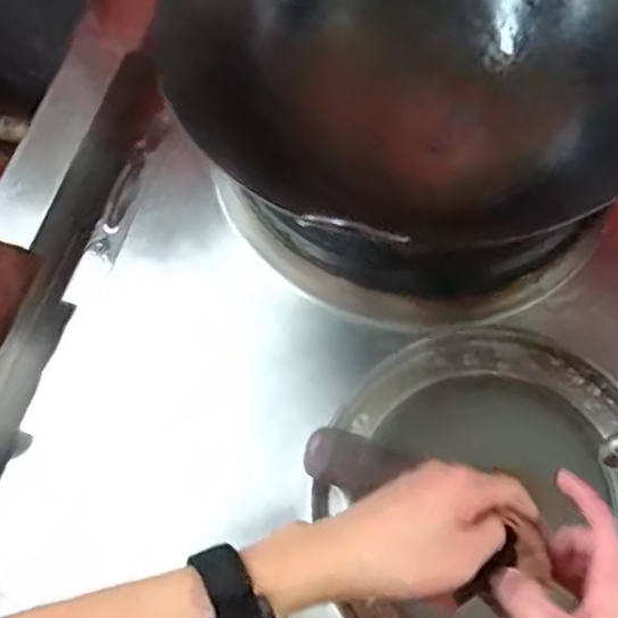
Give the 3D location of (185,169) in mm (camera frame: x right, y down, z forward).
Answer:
(-133, -153, 827)

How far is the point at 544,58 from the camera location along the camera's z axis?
74.7 cm

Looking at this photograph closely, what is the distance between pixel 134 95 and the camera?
861 millimetres

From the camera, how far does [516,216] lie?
2.366 feet

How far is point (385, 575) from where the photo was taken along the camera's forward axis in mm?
403

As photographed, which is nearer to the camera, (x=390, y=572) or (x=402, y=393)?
(x=390, y=572)

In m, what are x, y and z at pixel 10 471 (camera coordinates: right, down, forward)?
(-0.291, 0.159, 0.760)

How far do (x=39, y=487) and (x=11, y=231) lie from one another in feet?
0.843

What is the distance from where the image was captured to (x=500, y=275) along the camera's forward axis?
2.377 ft

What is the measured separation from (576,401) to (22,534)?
55.8 centimetres

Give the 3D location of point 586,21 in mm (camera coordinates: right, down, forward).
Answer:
(277, -287, 717)

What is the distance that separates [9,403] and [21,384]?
0.074 ft

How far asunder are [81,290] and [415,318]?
0.364 metres

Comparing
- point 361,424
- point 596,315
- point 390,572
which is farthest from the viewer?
point 596,315

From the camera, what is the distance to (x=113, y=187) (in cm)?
86.5

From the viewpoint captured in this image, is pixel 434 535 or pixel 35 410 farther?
pixel 35 410

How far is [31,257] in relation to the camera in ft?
2.525

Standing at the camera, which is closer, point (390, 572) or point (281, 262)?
point (390, 572)

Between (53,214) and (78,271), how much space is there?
7.6 centimetres

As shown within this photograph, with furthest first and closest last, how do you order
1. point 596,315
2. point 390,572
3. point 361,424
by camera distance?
point 596,315 → point 361,424 → point 390,572

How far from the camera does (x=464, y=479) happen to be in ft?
1.437

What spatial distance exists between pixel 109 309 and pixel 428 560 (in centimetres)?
51.3

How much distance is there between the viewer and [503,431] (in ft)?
2.371
